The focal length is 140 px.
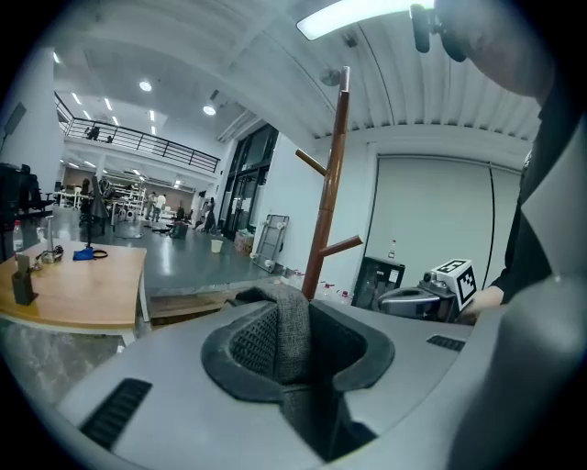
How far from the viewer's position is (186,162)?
463.2 cm

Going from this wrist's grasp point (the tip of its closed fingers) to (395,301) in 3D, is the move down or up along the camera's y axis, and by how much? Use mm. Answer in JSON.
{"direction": "down", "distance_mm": 60}

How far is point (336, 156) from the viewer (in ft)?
0.910

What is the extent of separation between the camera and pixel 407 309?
168mm

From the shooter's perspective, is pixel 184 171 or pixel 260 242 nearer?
pixel 260 242

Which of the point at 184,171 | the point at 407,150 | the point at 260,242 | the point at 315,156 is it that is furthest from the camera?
the point at 184,171

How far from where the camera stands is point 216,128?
4832 mm

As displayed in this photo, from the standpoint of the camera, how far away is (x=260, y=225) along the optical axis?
10.102 ft

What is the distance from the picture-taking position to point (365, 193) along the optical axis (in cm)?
178.7

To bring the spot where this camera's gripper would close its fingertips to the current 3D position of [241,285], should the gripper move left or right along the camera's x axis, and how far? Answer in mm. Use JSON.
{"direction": "left", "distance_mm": 756}

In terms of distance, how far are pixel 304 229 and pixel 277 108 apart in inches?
75.10

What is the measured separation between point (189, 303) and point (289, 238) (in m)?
1.840

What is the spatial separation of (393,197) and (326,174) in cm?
198.4

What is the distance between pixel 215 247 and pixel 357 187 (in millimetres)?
3051

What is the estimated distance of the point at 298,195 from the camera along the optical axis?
253.9cm

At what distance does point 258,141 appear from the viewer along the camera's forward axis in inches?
171.73

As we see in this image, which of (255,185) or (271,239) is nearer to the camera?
(271,239)

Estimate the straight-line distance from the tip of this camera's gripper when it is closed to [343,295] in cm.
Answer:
185.7

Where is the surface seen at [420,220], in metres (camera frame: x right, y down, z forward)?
(1.681, -0.165, 1.442)

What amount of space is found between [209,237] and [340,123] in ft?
16.578

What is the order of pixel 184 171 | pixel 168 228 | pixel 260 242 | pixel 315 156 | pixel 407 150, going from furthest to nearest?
pixel 184 171 > pixel 168 228 > pixel 260 242 > pixel 315 156 > pixel 407 150

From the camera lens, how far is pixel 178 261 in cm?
192.4

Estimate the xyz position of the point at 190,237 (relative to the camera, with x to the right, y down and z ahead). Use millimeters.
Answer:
(-3167, 126, 3663)

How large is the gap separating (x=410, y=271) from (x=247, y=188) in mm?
4615

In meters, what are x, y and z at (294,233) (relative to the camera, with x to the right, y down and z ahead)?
(0.025, 0.007, 2.475)

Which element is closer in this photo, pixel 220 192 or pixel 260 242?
pixel 260 242

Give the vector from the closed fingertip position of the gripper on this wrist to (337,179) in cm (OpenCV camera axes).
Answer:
(8.9, -17.1, 17.3)
